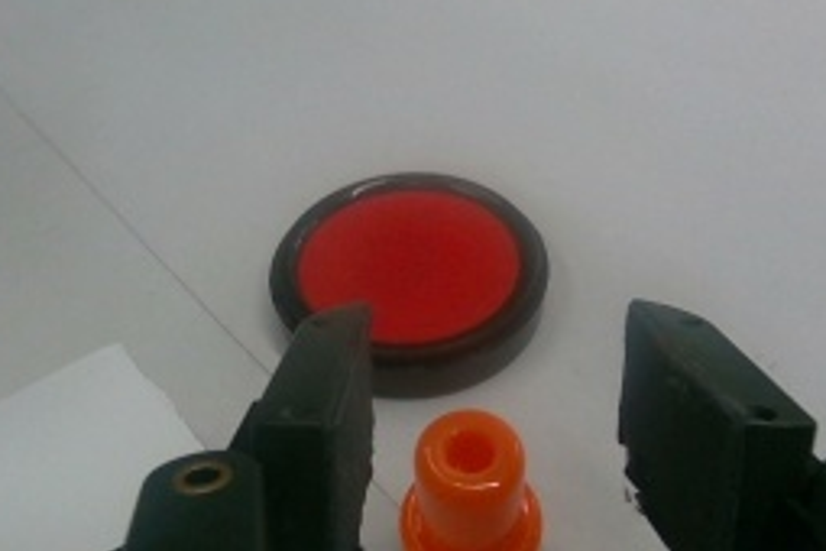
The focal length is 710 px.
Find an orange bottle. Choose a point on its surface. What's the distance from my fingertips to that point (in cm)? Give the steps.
Where the fingertips would meet: at (491, 374), depth ≈ 11.2 cm
Orange bottle: at (474, 513), depth ≈ 11.2 cm
Ahead = object depth - fingertip depth = 11.2 - 11.2 = 0.0 cm
Right of the fingertips ≈ -0.3 cm
Down from the fingertips ≈ 2.2 cm
Straight-line distance = sqrt(ahead^2 + right^2 + down^2) = sqrt(0.0^2 + (-0.3)^2 + 2.2^2) = 2.2 cm
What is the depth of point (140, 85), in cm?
26.2
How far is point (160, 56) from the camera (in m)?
0.28
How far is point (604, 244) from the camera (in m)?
0.19
